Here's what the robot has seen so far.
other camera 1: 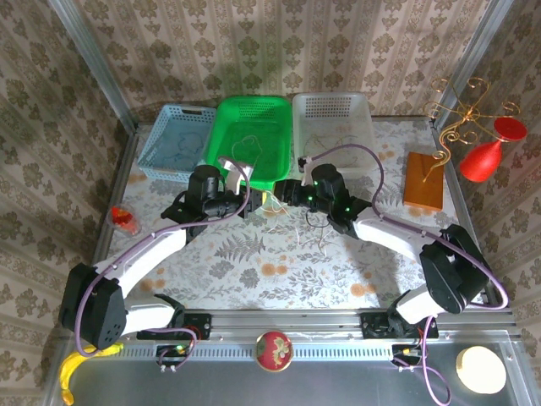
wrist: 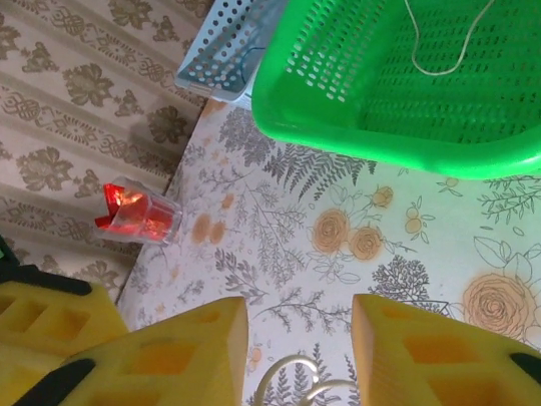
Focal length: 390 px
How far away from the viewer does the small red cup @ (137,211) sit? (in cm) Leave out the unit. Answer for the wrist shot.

50.3

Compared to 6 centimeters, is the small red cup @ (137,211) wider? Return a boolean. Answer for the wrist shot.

true

